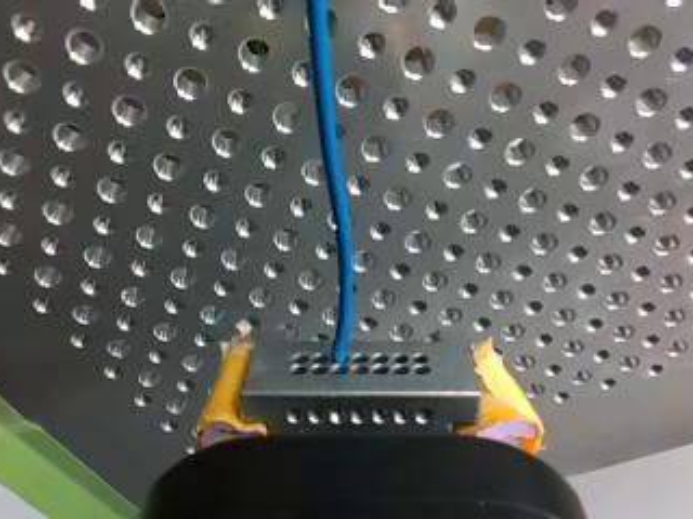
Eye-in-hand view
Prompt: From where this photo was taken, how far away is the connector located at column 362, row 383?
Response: About 112 mm.

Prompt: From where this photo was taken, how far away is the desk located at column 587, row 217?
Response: About 223 mm.

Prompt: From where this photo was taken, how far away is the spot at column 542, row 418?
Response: About 297 mm.

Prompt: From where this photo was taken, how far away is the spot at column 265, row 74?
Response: About 183 mm.

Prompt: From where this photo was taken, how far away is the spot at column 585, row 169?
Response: About 211 mm.

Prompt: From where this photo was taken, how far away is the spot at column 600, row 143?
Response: About 205 mm.

